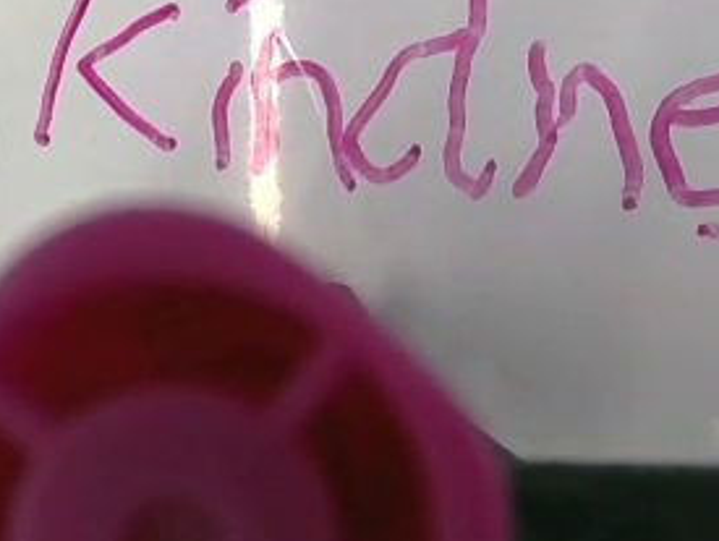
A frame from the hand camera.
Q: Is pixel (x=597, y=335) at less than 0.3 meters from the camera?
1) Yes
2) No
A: 1
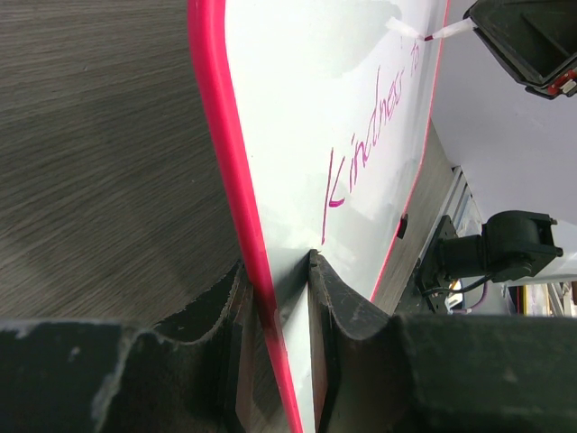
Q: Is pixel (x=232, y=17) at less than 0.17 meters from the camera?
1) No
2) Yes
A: 2
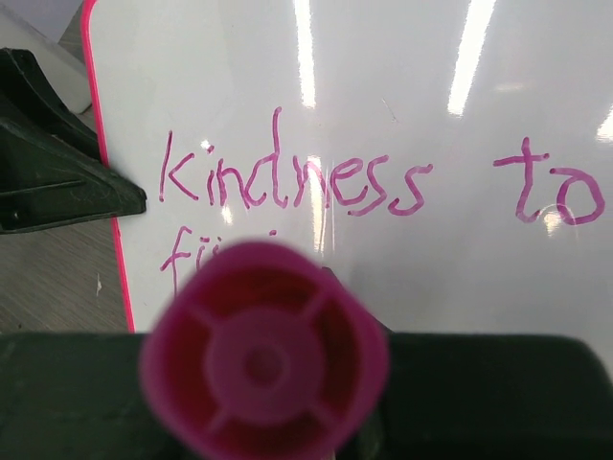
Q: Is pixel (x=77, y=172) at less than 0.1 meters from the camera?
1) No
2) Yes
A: 1
